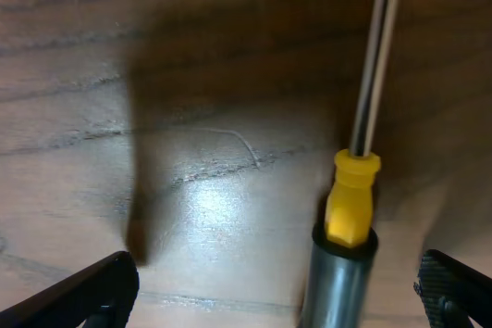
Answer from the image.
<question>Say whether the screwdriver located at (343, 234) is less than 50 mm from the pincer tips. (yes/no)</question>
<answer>yes</answer>
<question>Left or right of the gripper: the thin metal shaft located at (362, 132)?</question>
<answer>right</answer>
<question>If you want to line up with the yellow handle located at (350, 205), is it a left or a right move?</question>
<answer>right</answer>
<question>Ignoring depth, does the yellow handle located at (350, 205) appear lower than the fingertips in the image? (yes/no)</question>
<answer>no</answer>
